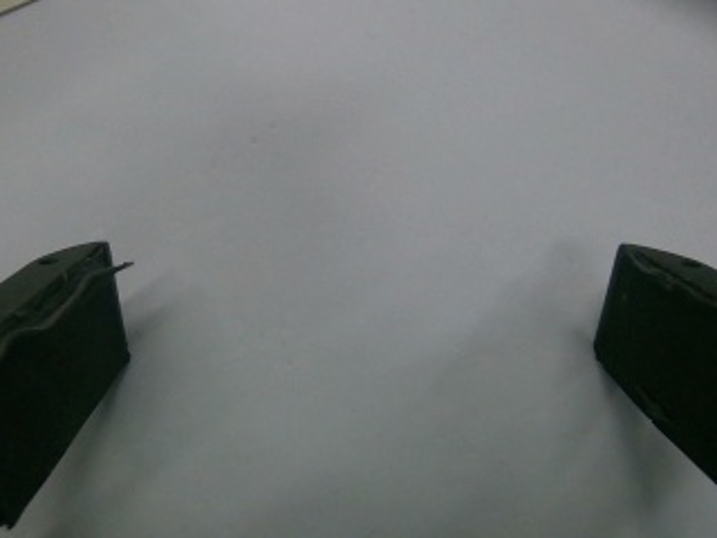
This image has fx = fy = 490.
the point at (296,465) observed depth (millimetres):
88
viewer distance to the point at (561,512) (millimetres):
89
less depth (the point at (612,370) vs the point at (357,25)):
point at (612,370)
